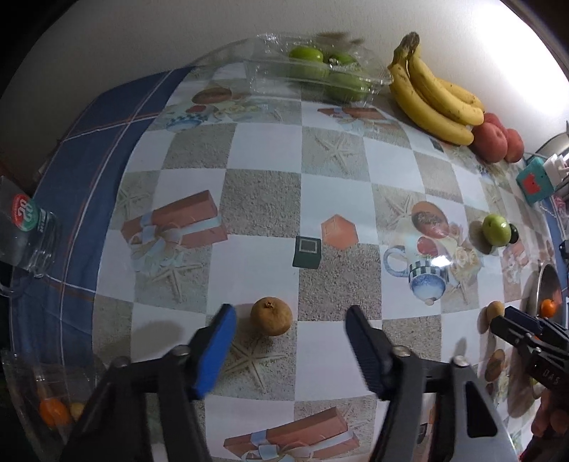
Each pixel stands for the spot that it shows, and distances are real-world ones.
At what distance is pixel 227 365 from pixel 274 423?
58 millimetres

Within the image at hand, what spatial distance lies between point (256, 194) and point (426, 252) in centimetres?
16.4

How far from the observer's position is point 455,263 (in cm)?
17.6

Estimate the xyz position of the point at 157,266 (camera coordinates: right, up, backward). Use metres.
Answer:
(-0.106, -0.013, -0.154)

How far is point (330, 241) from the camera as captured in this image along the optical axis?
0.17m

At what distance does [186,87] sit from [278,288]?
31.1 centimetres

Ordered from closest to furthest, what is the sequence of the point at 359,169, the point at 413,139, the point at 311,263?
the point at 311,263 → the point at 359,169 → the point at 413,139

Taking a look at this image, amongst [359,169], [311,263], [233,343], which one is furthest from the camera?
[359,169]

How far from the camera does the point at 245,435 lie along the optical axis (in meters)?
0.12

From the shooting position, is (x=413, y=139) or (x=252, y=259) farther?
(x=413, y=139)

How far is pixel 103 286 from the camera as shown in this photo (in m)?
0.14

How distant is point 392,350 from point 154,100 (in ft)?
1.26

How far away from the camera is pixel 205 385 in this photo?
60mm

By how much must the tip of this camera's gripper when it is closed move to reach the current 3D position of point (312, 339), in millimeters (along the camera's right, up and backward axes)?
(18, -30, -18)

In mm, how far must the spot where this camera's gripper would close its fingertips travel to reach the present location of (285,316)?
8

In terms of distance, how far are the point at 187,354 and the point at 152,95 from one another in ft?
1.19

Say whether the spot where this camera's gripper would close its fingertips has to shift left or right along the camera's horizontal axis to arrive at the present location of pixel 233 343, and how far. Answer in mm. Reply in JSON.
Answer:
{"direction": "left", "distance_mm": 39}

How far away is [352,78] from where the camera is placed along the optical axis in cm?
19.5

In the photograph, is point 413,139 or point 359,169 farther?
point 413,139

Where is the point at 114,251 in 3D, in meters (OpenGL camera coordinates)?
(-0.158, -0.001, -0.153)

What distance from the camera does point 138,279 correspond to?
0.488ft

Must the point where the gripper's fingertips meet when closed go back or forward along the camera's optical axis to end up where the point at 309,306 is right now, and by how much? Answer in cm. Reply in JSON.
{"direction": "forward", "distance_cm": 2.5}

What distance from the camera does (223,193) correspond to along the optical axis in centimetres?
17.5

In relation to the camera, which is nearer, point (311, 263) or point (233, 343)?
point (233, 343)

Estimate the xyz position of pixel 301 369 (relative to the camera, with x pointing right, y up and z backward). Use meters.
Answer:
(0.010, -0.086, -0.141)

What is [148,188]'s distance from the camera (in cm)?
17.1

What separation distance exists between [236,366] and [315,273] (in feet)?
0.30
